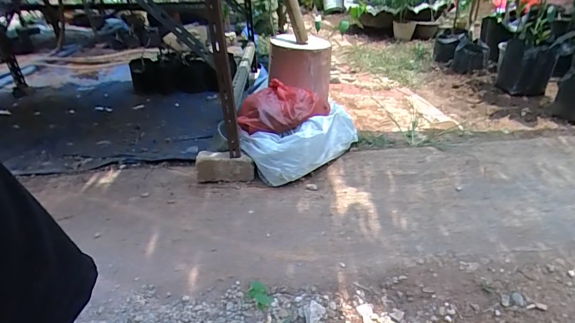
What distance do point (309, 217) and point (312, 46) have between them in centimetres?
83.7

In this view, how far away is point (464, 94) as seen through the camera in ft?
7.71

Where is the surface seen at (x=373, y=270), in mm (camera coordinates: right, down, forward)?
(220, 279, 902)

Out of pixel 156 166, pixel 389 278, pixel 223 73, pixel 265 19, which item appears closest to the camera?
pixel 389 278

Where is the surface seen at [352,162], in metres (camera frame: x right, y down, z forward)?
(0.250, 0.003, 1.355)

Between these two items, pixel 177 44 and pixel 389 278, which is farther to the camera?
pixel 177 44

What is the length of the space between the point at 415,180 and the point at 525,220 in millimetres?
344

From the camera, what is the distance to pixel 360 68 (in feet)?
9.14

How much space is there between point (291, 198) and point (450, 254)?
1.614 feet

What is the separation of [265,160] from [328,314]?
0.55m

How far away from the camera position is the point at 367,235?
3.314 feet

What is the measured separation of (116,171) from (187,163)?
0.26m

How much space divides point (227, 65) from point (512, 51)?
2161 millimetres

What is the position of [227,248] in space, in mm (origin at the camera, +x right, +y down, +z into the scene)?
(-166, 242, 981)

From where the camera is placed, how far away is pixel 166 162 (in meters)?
1.37

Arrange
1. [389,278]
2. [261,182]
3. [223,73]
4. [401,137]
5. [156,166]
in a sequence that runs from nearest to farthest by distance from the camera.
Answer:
[389,278], [223,73], [261,182], [156,166], [401,137]

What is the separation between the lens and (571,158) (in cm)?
140.6

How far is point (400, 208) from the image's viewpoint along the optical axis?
1.12 meters

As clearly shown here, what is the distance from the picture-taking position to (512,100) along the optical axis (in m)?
2.11

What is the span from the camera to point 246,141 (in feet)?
4.15

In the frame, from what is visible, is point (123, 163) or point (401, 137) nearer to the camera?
point (123, 163)

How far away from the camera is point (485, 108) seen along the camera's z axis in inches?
79.09
